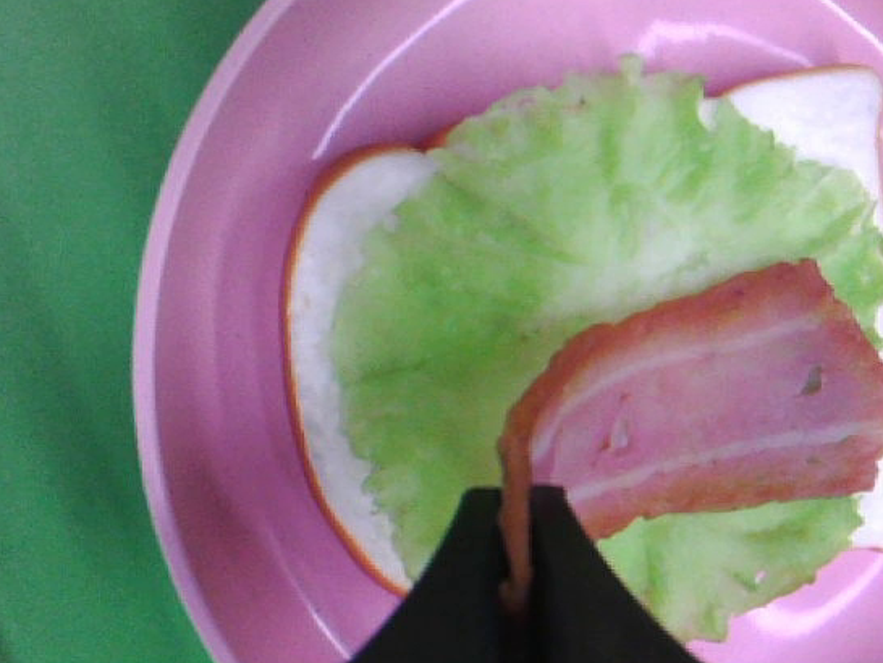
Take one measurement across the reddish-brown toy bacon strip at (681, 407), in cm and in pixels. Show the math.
Real size ≈ 4.1 cm
Opposite edges: (652, 311), (713, 510)
Size in pixels = sqrt((713 - 652)^2 + (510 - 311)^2) = 208 px
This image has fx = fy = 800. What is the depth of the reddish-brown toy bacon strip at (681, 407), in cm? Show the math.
Distance from the camera = focal length * real size / size in pixels = 800 * 4.1 / 208 = 15.8 cm
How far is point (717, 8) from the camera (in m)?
0.17
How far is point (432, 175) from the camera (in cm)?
15.0
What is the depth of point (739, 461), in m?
0.15
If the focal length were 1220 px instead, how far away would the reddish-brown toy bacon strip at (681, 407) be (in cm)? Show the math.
Distance from the camera = focal length * real size / size in pixels = 1220 * 4.1 / 208 = 24.0 cm
